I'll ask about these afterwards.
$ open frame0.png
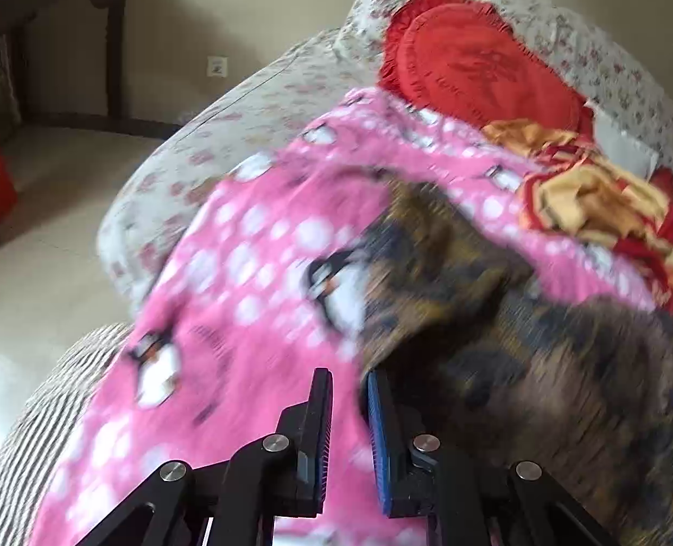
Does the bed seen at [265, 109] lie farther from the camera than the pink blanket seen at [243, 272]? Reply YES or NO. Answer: YES
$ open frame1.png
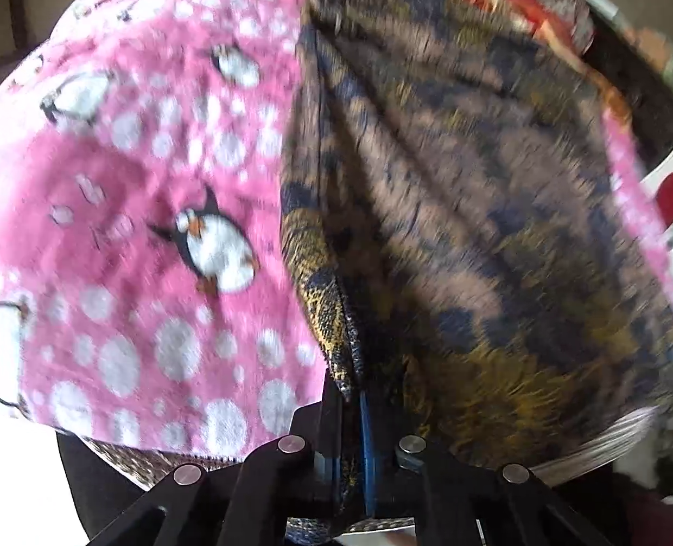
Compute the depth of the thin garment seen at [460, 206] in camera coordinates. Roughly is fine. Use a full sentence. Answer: The z-distance from the camera to the thin garment seen at [460, 206] is 0.20 meters.
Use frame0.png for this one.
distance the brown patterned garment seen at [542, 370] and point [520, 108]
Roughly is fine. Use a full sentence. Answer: The straight-line distance between the brown patterned garment seen at [542, 370] and point [520, 108] is 0.52 meters.
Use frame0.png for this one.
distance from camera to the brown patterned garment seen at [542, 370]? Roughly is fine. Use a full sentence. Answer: The distance from the camera to the brown patterned garment seen at [542, 370] is 0.15 meters.
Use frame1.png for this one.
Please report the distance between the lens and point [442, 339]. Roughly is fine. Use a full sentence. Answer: Point [442, 339] has a depth from the camera of 0.16 meters.
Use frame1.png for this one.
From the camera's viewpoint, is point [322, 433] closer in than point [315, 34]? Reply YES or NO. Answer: YES
